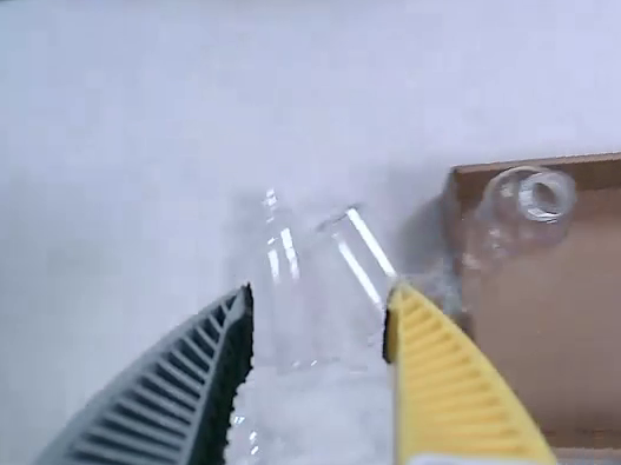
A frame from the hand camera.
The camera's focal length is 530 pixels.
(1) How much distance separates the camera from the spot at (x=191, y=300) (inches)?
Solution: Approximately 13.7 in.
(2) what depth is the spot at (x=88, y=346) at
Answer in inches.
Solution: Approximately 13.5 in.
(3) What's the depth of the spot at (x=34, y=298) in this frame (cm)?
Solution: Approximately 35.5 cm.
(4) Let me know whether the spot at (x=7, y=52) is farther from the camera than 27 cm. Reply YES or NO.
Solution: YES.
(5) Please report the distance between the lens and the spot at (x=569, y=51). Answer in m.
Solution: Approximately 0.380 m.
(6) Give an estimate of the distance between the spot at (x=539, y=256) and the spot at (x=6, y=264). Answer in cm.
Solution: Approximately 35.4 cm.
